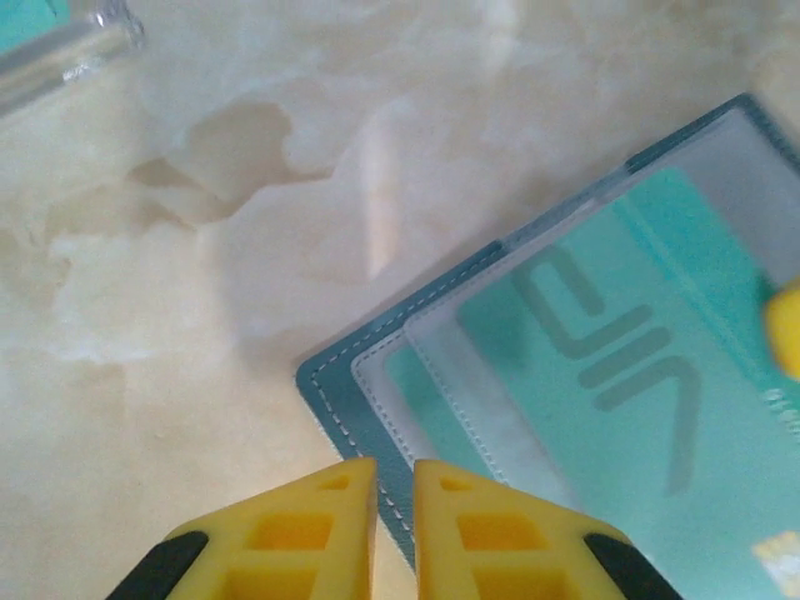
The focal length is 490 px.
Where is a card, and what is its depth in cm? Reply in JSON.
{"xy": [588, 375], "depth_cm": 11.7}
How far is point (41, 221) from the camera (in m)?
0.106
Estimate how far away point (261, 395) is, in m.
0.106
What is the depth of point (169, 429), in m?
0.101
